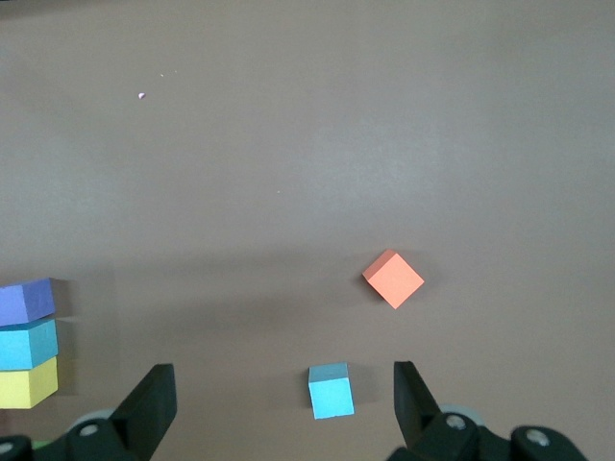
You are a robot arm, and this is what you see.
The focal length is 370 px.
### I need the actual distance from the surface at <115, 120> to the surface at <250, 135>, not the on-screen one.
21.9 cm

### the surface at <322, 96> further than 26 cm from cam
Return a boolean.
True

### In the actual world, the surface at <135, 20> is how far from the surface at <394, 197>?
49.7 cm

